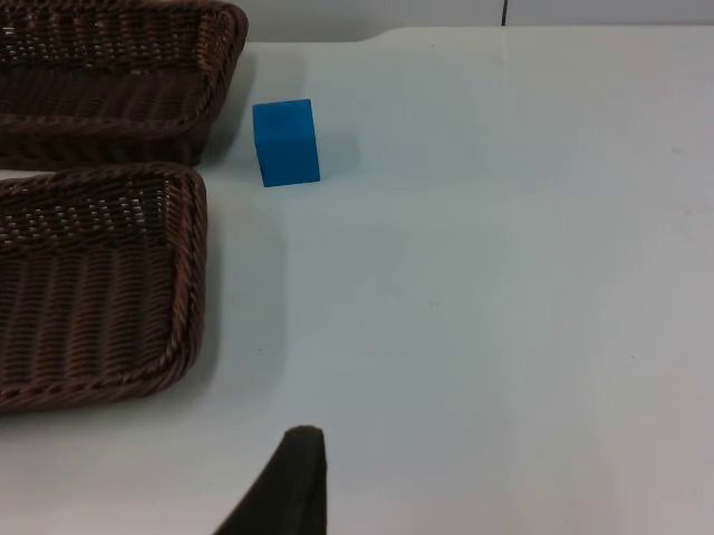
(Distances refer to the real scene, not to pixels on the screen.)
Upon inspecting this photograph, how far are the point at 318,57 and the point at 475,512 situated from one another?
48.7 centimetres

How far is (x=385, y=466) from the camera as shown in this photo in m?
0.408

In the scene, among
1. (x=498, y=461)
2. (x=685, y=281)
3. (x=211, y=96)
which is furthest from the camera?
(x=211, y=96)

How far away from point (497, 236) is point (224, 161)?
0.247m

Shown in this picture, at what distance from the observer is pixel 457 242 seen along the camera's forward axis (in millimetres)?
524

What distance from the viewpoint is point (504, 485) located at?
39.7 cm

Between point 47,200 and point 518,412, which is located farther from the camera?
point 47,200

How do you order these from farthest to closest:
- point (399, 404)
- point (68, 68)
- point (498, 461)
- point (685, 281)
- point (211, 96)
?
point (68, 68)
point (211, 96)
point (685, 281)
point (399, 404)
point (498, 461)

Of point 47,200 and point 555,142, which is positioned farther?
point 555,142

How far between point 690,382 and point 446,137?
0.290m

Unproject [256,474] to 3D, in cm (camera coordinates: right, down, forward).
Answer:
(-6.0, 11.3, 41.0)

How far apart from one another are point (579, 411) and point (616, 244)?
15.2 cm

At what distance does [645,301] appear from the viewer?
1.569 ft

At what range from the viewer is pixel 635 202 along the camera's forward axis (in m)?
0.541

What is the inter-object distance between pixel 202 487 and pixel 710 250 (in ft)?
1.292

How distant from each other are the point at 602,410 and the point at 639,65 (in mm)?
392

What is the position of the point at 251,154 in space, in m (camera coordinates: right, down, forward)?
(-0.092, -0.118, 0.603)

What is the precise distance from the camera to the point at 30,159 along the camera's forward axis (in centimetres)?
58.4

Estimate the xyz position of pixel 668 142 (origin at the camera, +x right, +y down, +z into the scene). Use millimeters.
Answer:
(267, -124, 586)

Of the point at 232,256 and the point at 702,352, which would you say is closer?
the point at 702,352

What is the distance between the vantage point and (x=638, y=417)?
421 mm

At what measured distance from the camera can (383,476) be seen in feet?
1.328

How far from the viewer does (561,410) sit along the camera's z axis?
0.427 metres
